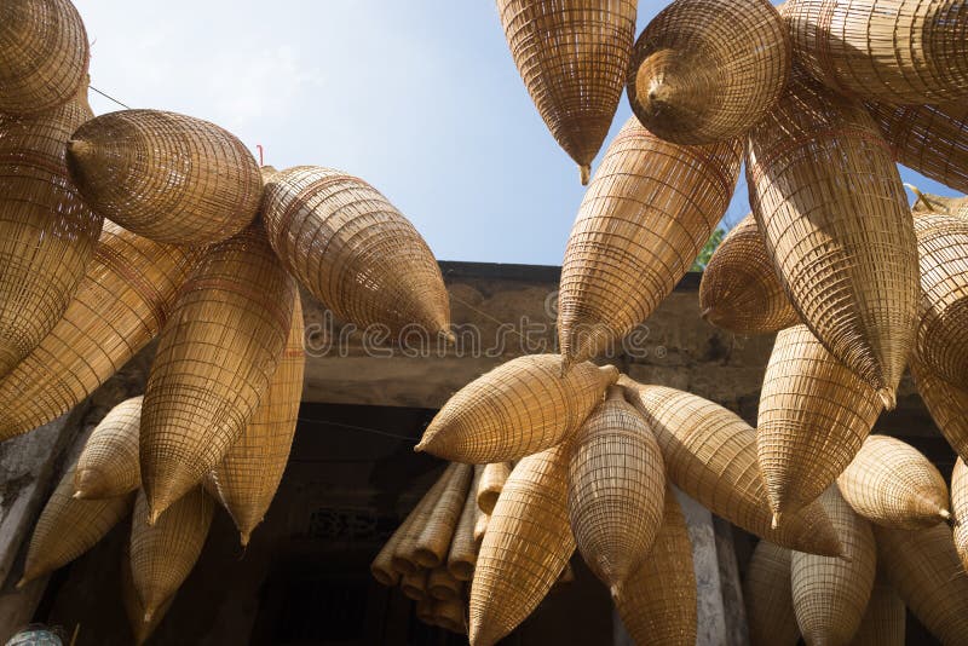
* **depth to the bamboo fish trap @ (839, 228):** 4.3 ft
* **depth to the spot at (120, 167):** 4.7 ft
* **the bamboo fish trap @ (839, 228) → the spot at (658, 220) length:** 1.0 ft
* **depth of the spot at (658, 220):** 5.0 ft
